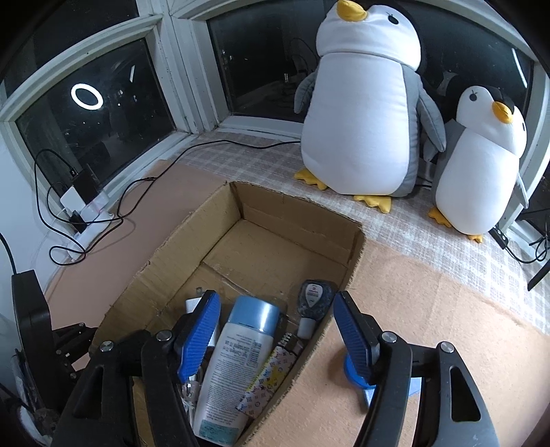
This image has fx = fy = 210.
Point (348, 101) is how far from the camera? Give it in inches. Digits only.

7.5

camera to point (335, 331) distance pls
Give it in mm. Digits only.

184

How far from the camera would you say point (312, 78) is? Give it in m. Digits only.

0.229

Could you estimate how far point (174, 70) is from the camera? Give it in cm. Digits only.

34.0

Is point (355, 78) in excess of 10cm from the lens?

yes

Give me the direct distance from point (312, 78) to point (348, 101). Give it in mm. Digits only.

83

